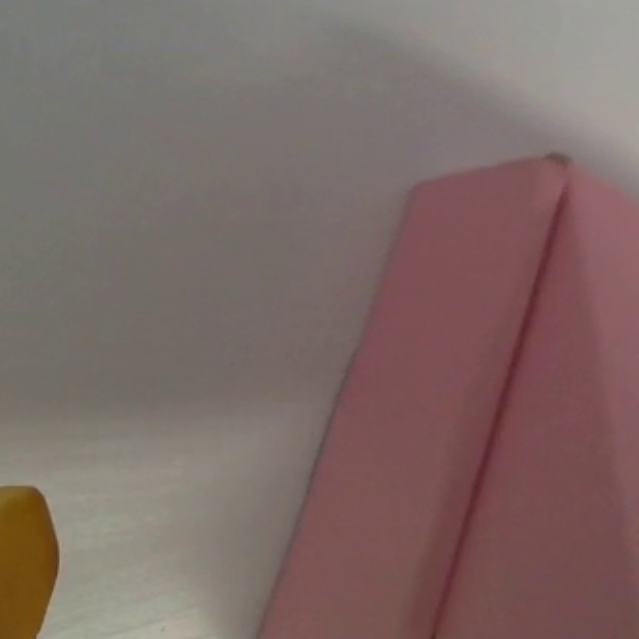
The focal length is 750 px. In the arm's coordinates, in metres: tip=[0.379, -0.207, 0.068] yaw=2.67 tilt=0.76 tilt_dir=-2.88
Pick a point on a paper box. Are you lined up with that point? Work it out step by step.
Paper box: at (616, 423)
Going straight down, the gripper lands at: (244, 445)
Error right in the image ≈ 0.024 m
Error up in the image ≈ 0.012 m
Image right, in the arm's axes = (cos(yaw), sin(yaw)) = (cos(2.67), sin(2.67)) = (-0.891, 0.454)
Image up, in the arm's axes = (-sin(yaw), cos(yaw)) = (-0.454, -0.891)
Move = error right × image right + error up × image up = 0.024 × (-0.891, 0.454) + 0.012 × (-0.454, -0.891) = (-0.027, 0.000) m
Goal = tip + move = (0.379, -0.207) + (-0.027, 0.000) = (0.352, -0.207) m
Distance to move = √((-0.027)² + 0.000²) = 0.027 m
Lined up (within 0.02 m)? 0.027 ≥ 0.02, so no
